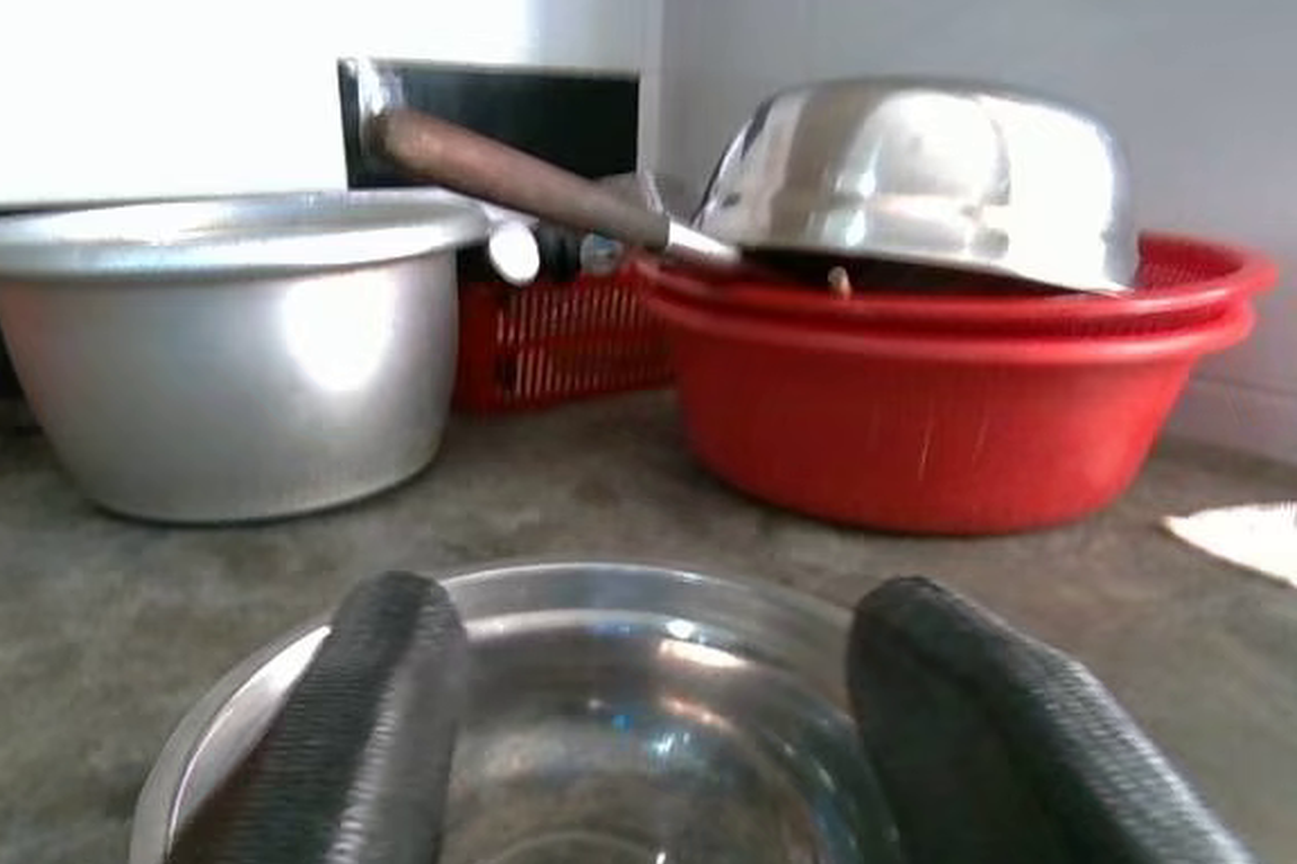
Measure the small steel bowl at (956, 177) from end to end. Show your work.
True size ≈ 16.8 cm
Opposite edges: (727, 149), (1128, 199)
Apparent size = √((1128 - 727)² + (199 - 149)²) = 404 px
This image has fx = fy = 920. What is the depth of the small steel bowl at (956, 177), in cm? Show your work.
Distance from the camera = focal length · true size / apparent size = 920 · 16.8 / 404 = 38.3 cm
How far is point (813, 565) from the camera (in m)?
0.366
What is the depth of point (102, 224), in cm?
47.4
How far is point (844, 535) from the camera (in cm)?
39.2
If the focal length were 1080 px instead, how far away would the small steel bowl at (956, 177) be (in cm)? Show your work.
Distance from the camera = focal length · true size / apparent size = 1080 · 16.8 / 404 = 44.9 cm
